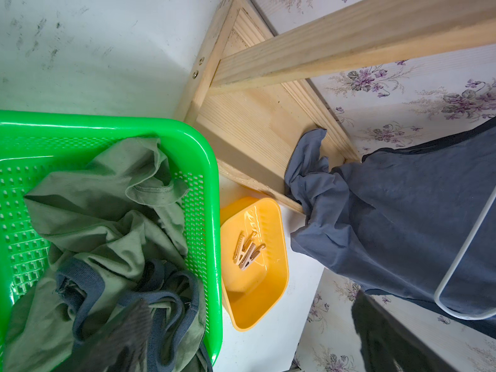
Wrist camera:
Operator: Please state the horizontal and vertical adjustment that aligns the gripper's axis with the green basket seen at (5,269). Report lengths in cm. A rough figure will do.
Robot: left by 28 cm, then down by 9 cm
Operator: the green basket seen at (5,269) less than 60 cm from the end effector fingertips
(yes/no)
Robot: yes
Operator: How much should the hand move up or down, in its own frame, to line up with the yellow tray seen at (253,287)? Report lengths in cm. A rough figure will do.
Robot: down by 34 cm
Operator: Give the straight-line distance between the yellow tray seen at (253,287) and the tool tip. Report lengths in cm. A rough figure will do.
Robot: 45 cm
